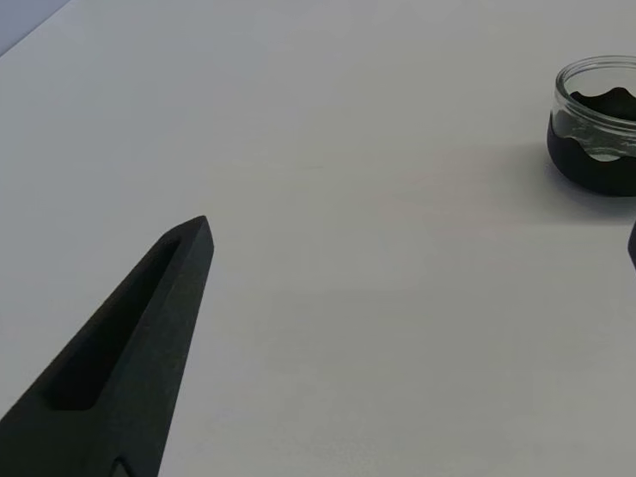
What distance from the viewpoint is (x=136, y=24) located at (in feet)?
1.96

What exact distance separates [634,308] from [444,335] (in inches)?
3.73

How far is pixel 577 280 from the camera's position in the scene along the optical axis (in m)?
0.28

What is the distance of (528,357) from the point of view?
247 millimetres

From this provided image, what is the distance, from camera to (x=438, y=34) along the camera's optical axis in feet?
1.68

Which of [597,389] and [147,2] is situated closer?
[597,389]

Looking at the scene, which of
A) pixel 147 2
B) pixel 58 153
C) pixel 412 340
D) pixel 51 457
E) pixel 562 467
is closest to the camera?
pixel 51 457

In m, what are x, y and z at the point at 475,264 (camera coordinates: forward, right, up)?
(0.294, 0.086, -0.014)

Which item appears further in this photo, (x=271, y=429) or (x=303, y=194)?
(x=303, y=194)

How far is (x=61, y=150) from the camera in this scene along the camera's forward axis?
1.406 feet

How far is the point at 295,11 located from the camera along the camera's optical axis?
58.9cm

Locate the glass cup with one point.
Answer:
(632, 126)

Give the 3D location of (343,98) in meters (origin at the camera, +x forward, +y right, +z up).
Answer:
(0.443, 0.021, 0.111)

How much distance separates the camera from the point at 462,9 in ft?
1.80

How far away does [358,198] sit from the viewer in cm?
34.7

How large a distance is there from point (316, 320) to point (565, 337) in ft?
0.40

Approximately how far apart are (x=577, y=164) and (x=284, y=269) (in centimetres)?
17.9

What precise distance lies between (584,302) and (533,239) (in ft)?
0.16
